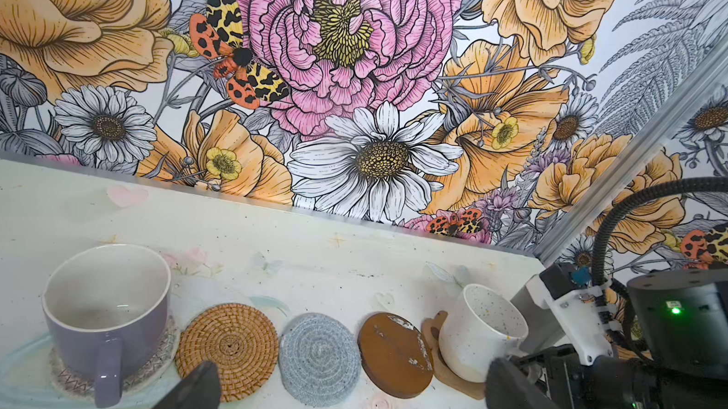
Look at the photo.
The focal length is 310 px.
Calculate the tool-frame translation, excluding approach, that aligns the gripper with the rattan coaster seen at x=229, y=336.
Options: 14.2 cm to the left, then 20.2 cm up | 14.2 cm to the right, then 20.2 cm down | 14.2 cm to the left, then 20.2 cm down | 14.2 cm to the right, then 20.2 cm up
14.2 cm to the left, then 20.2 cm down
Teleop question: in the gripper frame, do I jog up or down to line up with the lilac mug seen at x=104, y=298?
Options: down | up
down
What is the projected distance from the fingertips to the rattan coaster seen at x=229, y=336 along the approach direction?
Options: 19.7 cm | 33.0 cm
19.7 cm
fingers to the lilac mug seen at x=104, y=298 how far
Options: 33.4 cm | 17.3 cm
33.4 cm
